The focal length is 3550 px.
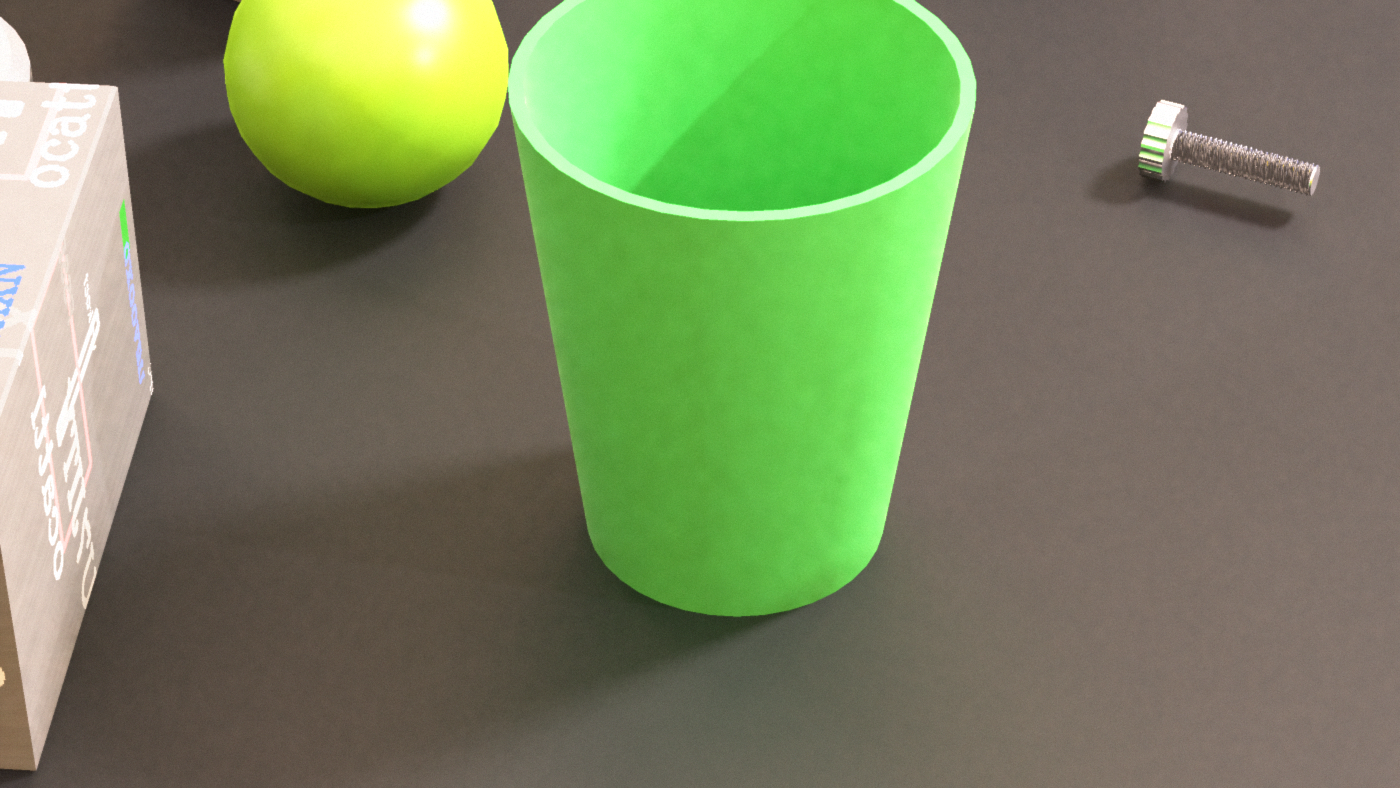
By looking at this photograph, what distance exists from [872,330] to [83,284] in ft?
0.54

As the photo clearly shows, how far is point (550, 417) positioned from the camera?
0.79 meters

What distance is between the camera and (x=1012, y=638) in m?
0.74

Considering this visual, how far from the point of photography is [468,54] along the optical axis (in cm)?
82.5

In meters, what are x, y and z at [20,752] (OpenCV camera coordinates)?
(-0.135, 0.071, 0.704)

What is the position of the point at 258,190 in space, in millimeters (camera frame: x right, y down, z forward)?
(-107, -49, 861)

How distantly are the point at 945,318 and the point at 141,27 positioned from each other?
234mm

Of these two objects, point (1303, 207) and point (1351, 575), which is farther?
point (1303, 207)

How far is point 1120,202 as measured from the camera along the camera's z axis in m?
0.86

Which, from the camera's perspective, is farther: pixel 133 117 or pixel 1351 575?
pixel 133 117

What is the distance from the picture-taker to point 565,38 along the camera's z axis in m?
0.72

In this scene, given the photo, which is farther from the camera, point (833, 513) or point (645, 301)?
point (833, 513)

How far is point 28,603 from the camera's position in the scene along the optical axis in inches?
27.29

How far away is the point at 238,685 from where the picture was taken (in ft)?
2.38

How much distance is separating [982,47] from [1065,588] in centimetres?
20.6

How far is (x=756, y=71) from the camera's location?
0.74m

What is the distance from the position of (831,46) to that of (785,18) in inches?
0.44
